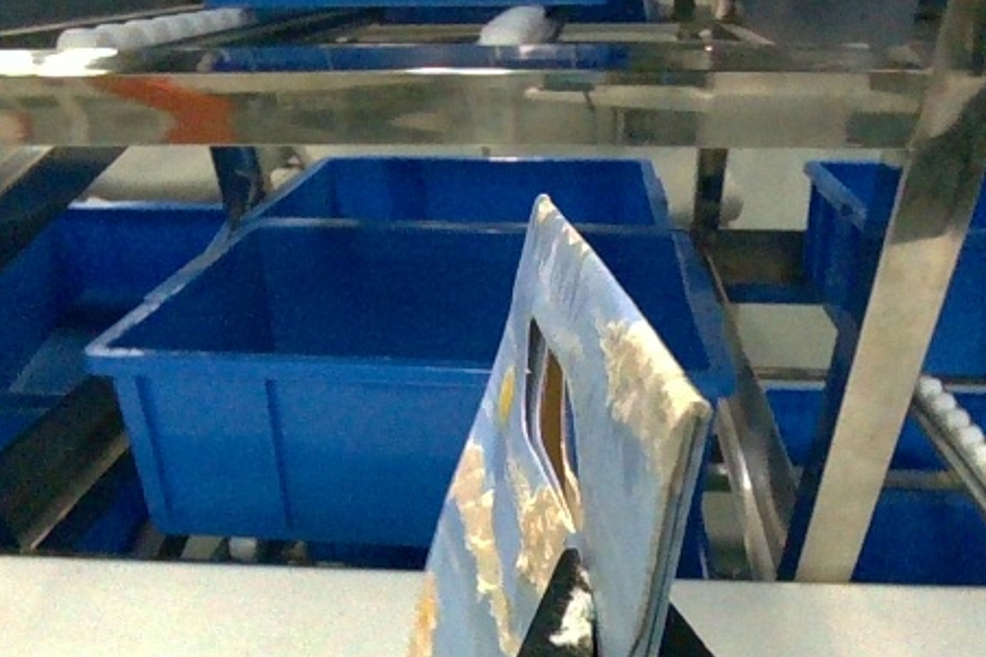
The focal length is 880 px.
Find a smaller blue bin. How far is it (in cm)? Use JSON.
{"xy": [345, 188], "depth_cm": 125.6}
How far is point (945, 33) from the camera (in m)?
0.376
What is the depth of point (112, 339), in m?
0.670
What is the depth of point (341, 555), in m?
0.721
